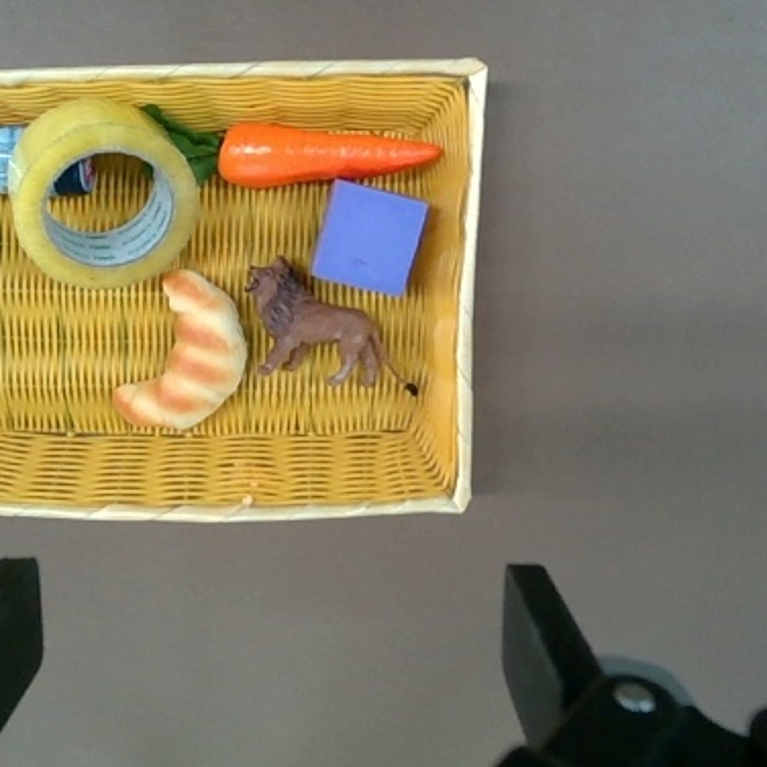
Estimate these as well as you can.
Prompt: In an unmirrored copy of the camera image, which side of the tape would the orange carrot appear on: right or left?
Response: right

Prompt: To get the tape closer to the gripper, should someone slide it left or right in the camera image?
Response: right

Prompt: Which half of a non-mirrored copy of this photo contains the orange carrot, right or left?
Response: left

